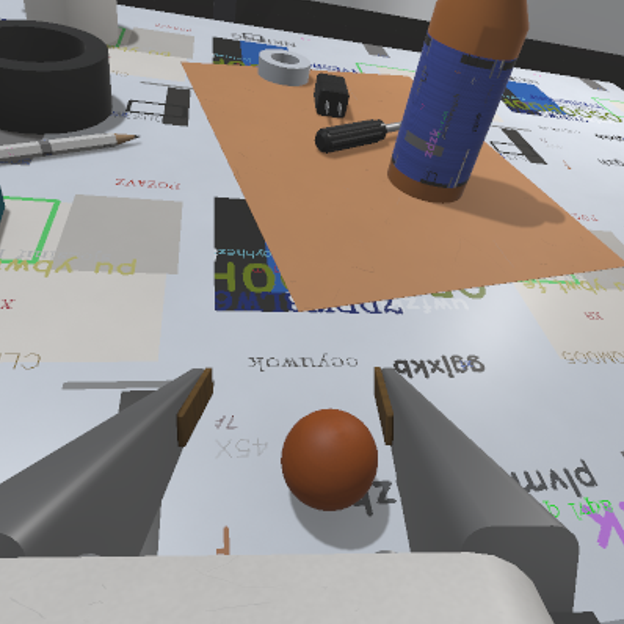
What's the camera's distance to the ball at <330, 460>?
20.3 cm
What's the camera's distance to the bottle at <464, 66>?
35.6 cm
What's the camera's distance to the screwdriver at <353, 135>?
46.3 cm
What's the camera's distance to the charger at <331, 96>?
50.5 cm
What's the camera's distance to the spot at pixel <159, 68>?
53.6 cm
